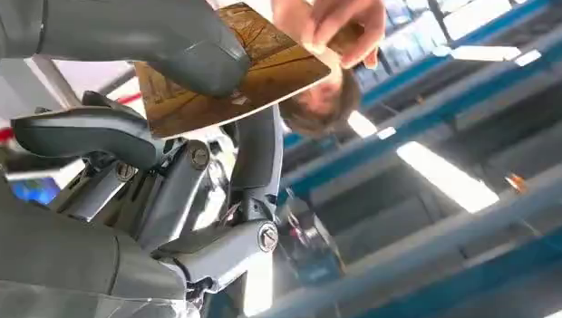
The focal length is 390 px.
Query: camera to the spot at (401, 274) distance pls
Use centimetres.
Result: 273.0 centimetres.
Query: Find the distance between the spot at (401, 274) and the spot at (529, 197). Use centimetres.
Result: 92.6 centimetres.
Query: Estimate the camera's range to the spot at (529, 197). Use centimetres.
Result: 258.0 centimetres.
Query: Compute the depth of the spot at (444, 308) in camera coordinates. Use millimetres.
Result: 2426 millimetres.
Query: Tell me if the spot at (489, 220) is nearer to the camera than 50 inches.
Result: No.
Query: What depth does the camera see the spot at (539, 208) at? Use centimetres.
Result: 261.6 centimetres.
